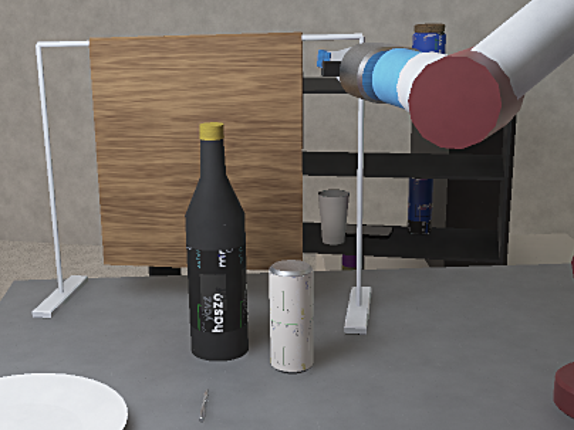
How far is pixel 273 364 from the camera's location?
1112mm

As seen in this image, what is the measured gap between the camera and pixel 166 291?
4.554ft

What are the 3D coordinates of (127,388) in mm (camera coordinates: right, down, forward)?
(-194, 211, 1065)

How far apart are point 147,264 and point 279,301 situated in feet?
0.995

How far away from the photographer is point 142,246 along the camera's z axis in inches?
51.23

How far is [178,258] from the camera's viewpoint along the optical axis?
4.259 ft

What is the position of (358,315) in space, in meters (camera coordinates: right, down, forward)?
(0.098, 0.141, 1.257)

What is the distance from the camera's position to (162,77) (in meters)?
1.235

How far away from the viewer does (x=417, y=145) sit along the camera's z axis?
105.69 inches

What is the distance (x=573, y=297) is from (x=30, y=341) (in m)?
0.788

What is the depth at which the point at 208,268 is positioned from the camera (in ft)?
3.630

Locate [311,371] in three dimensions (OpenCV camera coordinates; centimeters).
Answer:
(3.0, 19.5, 111.3)

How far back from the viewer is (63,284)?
1.388 meters

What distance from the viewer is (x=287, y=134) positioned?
1233 millimetres
